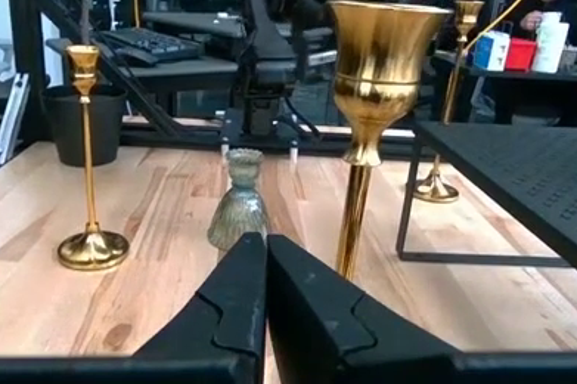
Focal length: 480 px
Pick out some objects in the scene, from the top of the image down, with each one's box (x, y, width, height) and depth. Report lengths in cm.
- black computer keyboard: [102, 28, 100, 38], 121.2 cm
- gold candlestick holder: [58, 46, 72, 226], 45.1 cm
- glass bud vase: [208, 149, 59, 102], 48.5 cm

